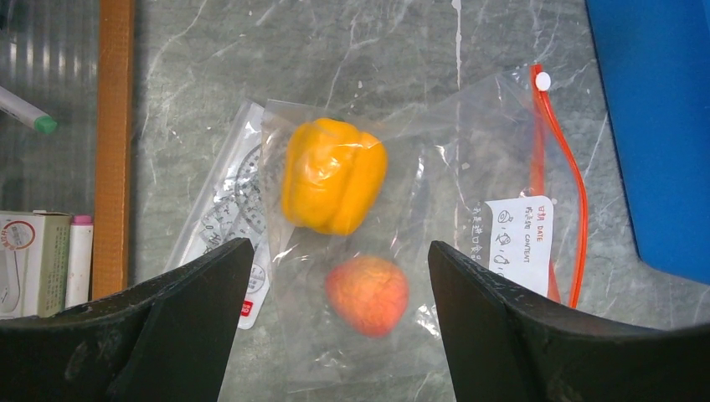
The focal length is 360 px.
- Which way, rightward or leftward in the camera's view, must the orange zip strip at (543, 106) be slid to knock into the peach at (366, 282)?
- leftward
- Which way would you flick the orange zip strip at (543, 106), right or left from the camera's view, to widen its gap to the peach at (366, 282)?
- right
